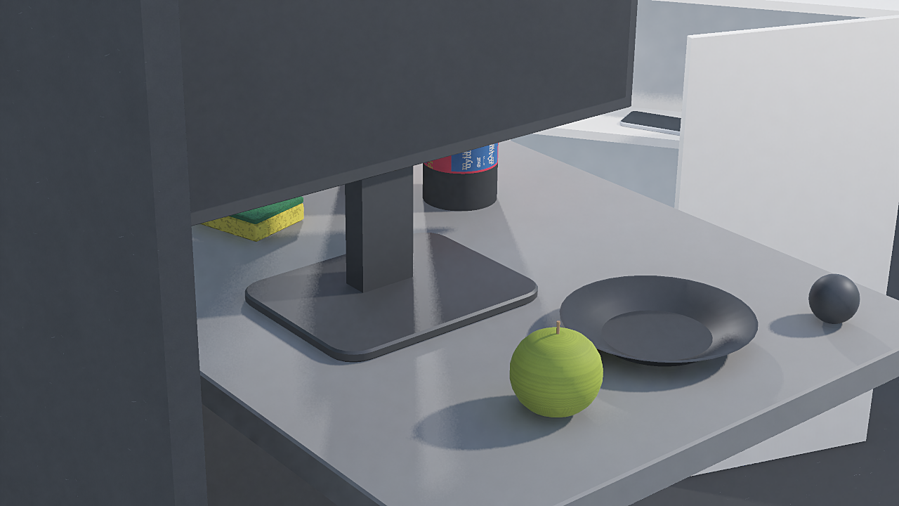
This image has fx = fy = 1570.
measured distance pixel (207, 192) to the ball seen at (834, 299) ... 1.7 feet.
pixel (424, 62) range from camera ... 4.3 feet.
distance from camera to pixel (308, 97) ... 4.1 feet.
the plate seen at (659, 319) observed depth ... 4.4 feet.
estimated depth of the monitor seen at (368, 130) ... 4.3 feet.
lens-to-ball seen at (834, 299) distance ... 4.3 feet.
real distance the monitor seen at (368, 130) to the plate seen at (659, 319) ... 1.0 feet.
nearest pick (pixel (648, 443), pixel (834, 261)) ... Pixel (648, 443).
